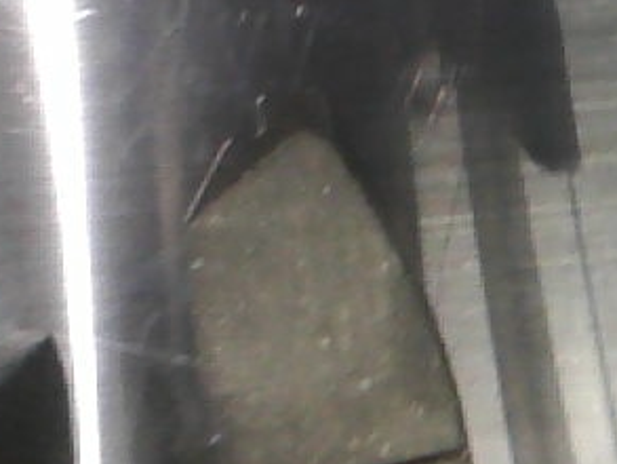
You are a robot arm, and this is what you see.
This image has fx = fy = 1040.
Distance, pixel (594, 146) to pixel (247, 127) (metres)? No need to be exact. About 0.06 meters.
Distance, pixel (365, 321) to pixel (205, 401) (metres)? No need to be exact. About 0.03 meters.
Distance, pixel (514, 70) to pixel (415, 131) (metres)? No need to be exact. About 0.02 meters.
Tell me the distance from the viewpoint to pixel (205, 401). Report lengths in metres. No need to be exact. About 0.16 meters.
